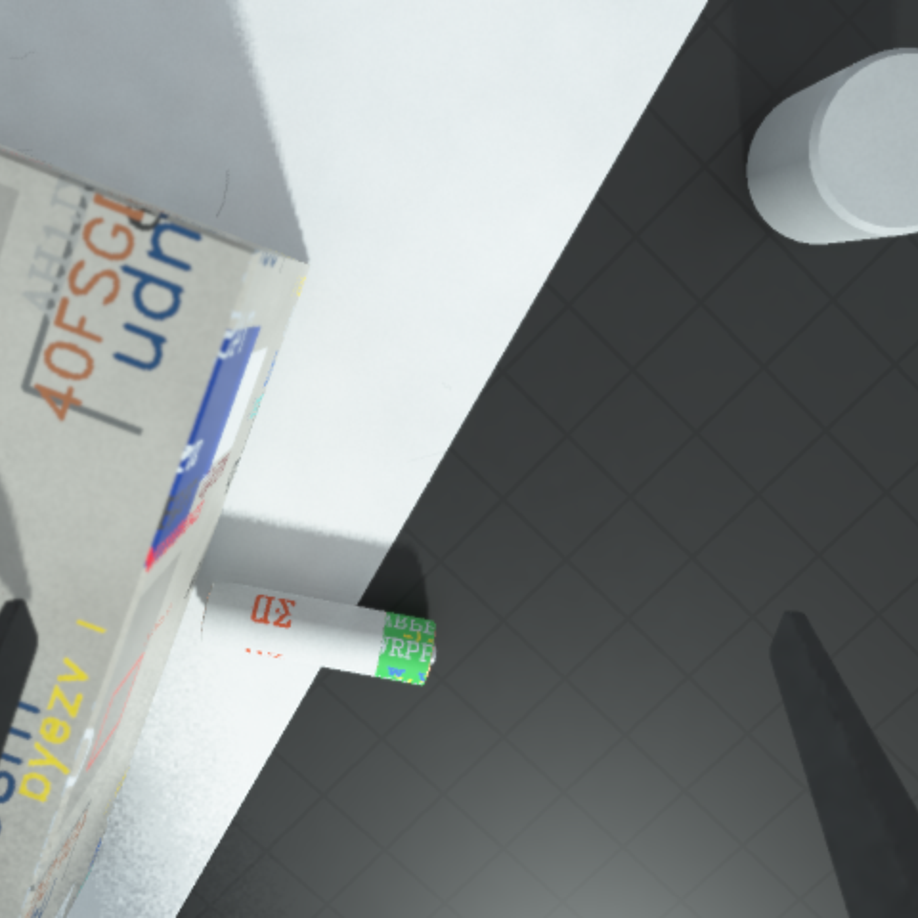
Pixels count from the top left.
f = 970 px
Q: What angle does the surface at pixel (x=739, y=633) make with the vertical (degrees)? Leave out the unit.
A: 90
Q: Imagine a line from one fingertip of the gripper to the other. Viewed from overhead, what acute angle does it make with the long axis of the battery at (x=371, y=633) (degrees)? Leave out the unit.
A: 10
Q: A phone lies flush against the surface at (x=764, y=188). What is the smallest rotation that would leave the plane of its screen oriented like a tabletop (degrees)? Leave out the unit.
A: 90
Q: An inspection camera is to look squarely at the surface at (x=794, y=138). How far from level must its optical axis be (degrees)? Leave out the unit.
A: 0
